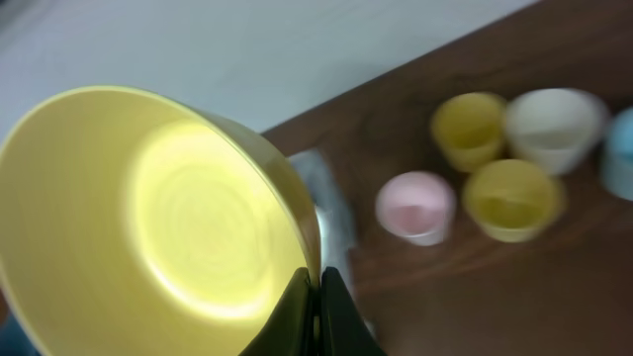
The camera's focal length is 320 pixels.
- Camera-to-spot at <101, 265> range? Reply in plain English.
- The spot at <101, 265> lies at roughly 13.9 centimetres from the camera.
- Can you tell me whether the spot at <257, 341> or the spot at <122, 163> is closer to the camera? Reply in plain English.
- Weighing the spot at <257, 341> against the spot at <122, 163> for camera distance, the nearer is the spot at <257, 341>.
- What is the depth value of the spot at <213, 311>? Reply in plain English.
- The spot at <213, 311> lies at roughly 14.3 centimetres from the camera.
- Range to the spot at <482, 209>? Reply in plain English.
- The distance between the lens and the spot at <482, 209> is 33.9 centimetres.
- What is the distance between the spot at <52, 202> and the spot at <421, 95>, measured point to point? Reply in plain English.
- The actual distance between the spot at <52, 202> and the spot at <421, 95> is close to 48.9 centimetres.
